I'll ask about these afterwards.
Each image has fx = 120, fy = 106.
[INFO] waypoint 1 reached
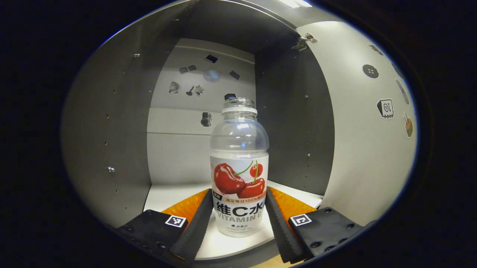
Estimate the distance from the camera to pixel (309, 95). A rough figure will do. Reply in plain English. Seen from the camera, pixel (309, 95) lies at a depth of 24 cm.
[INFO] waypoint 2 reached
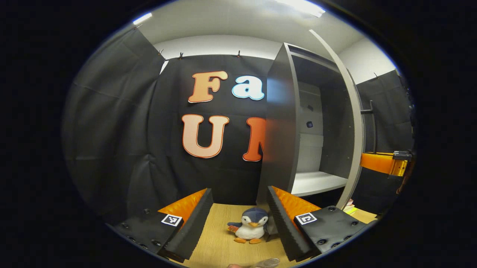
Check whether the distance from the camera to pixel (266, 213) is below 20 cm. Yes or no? no
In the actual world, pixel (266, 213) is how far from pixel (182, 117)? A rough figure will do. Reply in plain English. A straight line from pixel (266, 213) to pixel (182, 117) would be 76 cm long.
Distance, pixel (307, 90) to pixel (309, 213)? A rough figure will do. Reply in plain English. The real-world distance between pixel (307, 90) and pixel (309, 213) is approximately 79 cm.
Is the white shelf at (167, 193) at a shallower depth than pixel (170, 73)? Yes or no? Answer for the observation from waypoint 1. yes
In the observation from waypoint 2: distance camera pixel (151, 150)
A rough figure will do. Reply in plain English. In camera coordinates, pixel (151, 150) has a depth of 66 cm.
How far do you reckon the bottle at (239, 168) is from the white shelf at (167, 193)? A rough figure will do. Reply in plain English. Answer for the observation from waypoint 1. The 3D distance between the bottle at (239, 168) and the white shelf at (167, 193) comes to 25 cm.
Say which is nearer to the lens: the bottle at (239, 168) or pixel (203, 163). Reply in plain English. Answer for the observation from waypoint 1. Looking at the bottle at (239, 168) and pixel (203, 163), the camera sits closer to the bottle at (239, 168).
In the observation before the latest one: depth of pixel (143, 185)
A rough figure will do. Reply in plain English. Pixel (143, 185) sits 19 cm from the camera.
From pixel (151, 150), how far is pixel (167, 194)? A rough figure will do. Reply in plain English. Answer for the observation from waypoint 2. The actual distance between pixel (151, 150) and pixel (167, 194) is close to 39 cm.
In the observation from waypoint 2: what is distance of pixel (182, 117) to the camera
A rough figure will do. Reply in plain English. The camera sees pixel (182, 117) at a depth of 73 cm.
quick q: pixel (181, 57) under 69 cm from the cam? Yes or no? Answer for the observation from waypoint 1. yes
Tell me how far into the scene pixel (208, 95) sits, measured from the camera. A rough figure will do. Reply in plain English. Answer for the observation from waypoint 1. The camera's distance to pixel (208, 95) comes out to 35 cm.
